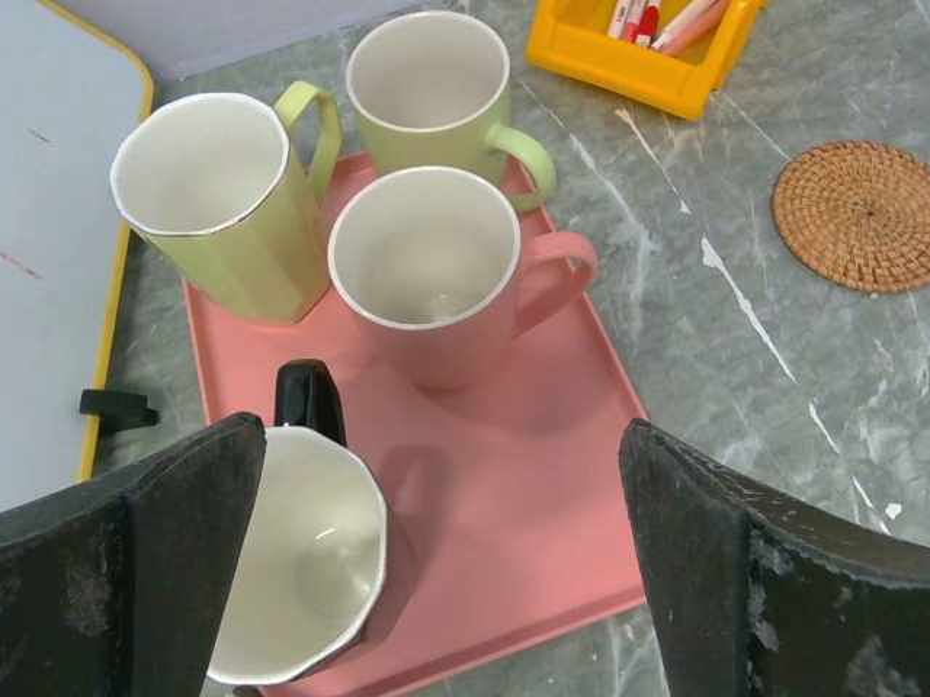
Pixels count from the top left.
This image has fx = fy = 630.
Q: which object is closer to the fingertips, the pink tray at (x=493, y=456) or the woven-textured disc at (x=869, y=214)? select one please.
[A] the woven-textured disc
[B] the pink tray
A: [B]
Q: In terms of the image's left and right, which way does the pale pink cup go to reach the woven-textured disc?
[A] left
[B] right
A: [B]
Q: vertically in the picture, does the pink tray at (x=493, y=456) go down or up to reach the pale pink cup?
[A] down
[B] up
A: [B]
